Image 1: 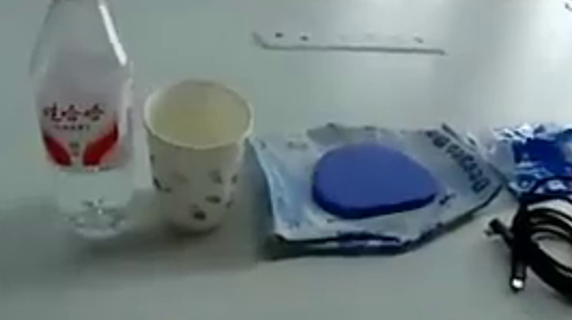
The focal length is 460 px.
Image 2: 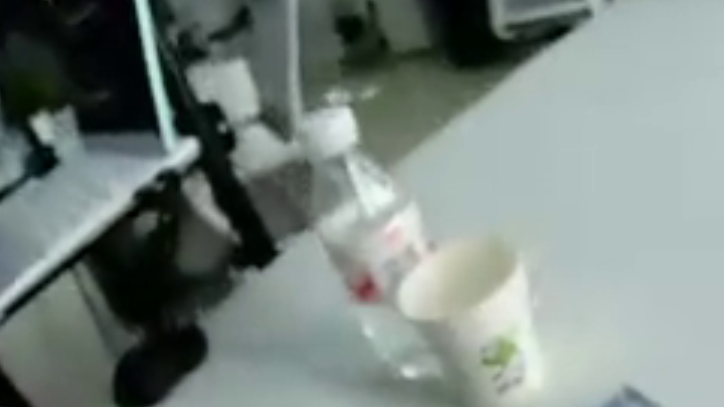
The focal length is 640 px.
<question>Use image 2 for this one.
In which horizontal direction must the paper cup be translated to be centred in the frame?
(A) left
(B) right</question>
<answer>A</answer>
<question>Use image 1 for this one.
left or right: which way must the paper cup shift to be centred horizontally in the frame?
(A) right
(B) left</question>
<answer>A</answer>
